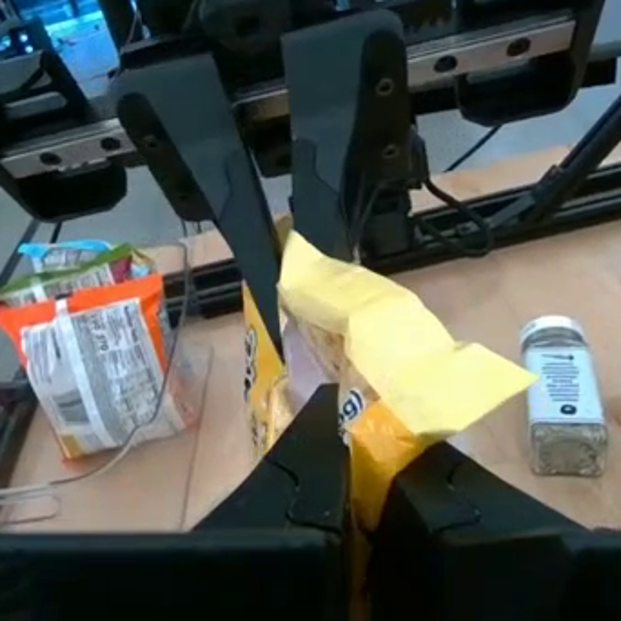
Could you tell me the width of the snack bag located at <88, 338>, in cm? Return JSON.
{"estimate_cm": 9.9}
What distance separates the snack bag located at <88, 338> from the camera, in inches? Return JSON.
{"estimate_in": 16.6}
